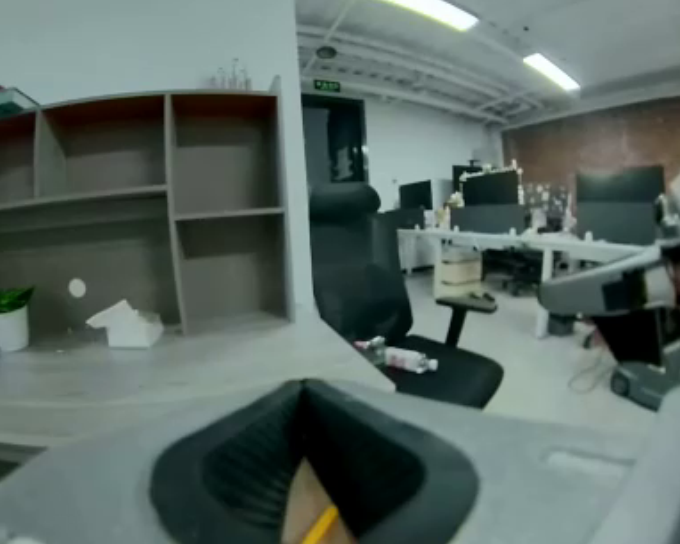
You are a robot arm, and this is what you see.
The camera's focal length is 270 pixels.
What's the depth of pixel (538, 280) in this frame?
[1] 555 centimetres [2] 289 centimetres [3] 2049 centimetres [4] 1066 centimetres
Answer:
2
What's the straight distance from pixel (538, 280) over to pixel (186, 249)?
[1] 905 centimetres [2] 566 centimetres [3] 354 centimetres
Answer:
3
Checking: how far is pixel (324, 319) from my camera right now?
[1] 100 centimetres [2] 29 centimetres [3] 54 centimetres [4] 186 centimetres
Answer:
1
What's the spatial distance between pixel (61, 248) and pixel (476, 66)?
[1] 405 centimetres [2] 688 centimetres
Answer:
1
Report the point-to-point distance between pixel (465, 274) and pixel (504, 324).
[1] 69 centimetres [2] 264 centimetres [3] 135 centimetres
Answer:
1
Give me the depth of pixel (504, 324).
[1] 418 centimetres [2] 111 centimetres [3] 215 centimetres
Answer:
3
